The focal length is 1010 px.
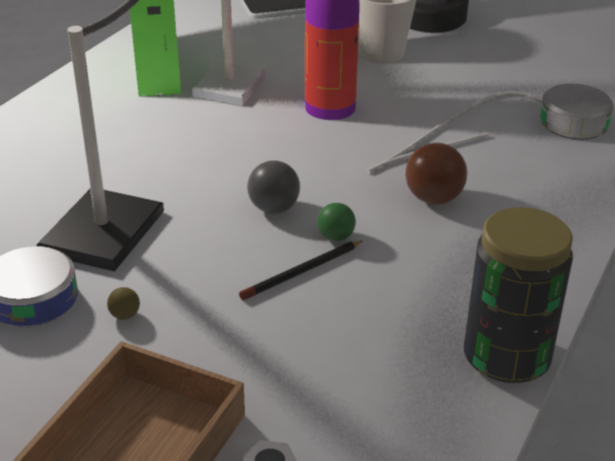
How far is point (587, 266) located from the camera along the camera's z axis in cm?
101.6

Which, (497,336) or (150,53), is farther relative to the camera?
(150,53)

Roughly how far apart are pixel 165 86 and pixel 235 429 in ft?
1.918

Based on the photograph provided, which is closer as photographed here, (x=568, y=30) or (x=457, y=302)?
(x=457, y=302)

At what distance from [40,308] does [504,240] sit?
42.1 centimetres

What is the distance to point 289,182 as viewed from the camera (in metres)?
1.054

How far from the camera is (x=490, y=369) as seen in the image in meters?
0.873

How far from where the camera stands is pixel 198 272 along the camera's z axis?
100.4cm

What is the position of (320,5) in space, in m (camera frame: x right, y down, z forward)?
(0.015, -0.260, 1.166)

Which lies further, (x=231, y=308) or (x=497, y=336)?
(x=231, y=308)

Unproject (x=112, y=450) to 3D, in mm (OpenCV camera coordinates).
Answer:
(-156, 177, 812)

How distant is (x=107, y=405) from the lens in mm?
852

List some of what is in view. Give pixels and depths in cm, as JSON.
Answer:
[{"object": "pencil", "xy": [298, 270], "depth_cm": 99.5}, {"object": "ball", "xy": [336, 221], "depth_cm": 102.1}, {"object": "can", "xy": [576, 110], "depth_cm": 120.1}]

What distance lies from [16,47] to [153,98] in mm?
1627

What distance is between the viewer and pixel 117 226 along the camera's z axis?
1040mm

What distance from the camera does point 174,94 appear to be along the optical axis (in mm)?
1298

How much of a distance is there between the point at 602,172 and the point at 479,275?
1.274 ft

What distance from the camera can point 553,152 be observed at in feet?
3.910
